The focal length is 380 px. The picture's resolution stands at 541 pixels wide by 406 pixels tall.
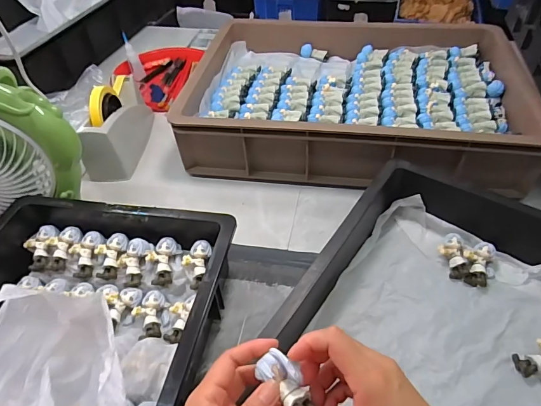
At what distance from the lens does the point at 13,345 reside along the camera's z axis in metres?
0.378

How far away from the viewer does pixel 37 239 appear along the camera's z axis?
0.506 meters

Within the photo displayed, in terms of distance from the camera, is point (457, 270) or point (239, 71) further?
point (239, 71)

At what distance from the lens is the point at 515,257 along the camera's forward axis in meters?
0.478

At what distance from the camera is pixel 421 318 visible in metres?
0.439

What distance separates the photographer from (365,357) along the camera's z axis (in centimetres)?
25.8

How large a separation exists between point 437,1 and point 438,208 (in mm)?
1702

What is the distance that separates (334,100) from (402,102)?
0.116 metres

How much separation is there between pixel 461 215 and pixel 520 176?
13.3 centimetres

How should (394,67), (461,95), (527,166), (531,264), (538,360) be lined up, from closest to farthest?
1. (538,360)
2. (531,264)
3. (527,166)
4. (461,95)
5. (394,67)

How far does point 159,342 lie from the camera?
41.9 cm

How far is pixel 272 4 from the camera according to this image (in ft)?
6.494

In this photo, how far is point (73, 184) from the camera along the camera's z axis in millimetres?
529

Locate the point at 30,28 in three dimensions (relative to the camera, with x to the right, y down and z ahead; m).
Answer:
(-0.686, -0.500, 1.113)

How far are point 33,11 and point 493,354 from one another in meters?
1.368

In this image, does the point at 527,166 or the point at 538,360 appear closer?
the point at 538,360

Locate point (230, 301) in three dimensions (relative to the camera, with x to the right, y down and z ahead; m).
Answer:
(-0.051, 0.128, 0.488)

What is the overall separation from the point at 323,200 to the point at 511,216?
0.260 meters

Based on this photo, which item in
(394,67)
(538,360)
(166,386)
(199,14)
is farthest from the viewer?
(199,14)

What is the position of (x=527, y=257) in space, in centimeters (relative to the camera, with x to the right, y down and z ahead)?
(32.8, 7.0, 46.6)

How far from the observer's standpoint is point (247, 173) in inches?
24.77

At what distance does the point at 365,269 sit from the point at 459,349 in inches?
5.54

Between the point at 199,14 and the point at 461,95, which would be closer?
the point at 461,95
